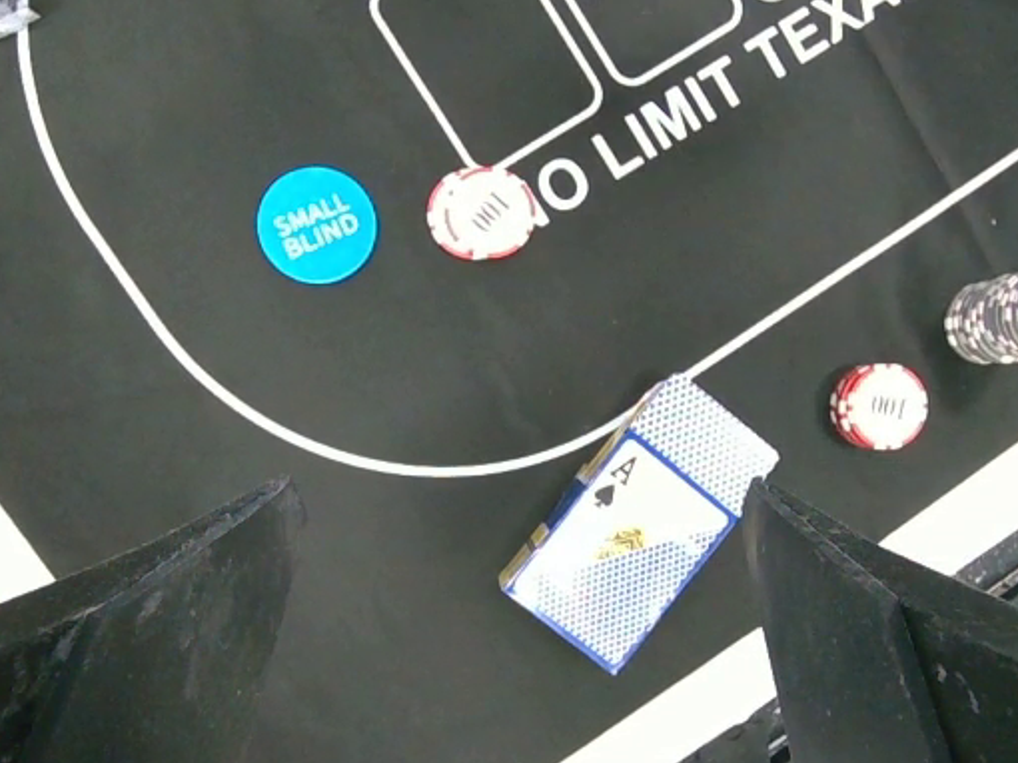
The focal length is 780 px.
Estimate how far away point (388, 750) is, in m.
0.356
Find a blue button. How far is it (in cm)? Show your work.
Location: (314, 224)
Opposite edges: (256, 225), (378, 225)
Span in pixels = 378 - 256 = 122 px
True span: about 5.2 cm
Depth = focal length * true span / span in pixels = 780 * 5.2 / 122 = 33.2 cm
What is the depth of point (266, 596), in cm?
14.0
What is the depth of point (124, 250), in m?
0.330
